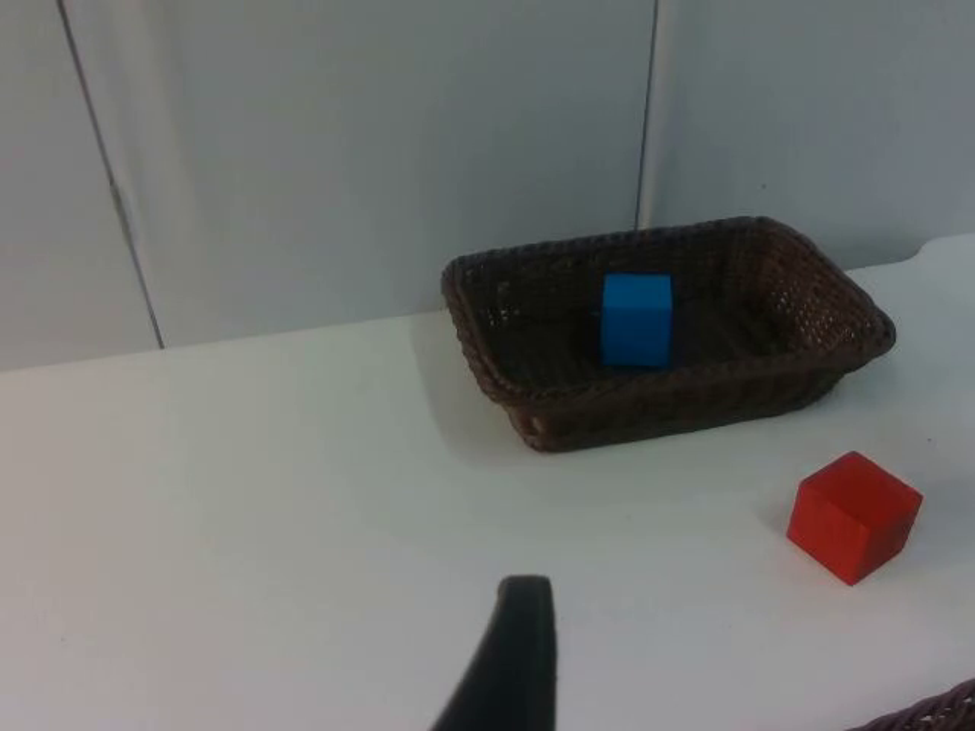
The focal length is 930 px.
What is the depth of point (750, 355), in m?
0.712
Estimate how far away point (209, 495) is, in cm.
61.9
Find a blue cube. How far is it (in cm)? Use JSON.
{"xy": [637, 305], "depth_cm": 66.4}
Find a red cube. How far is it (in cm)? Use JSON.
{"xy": [855, 513], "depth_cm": 53.3}
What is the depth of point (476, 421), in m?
0.677
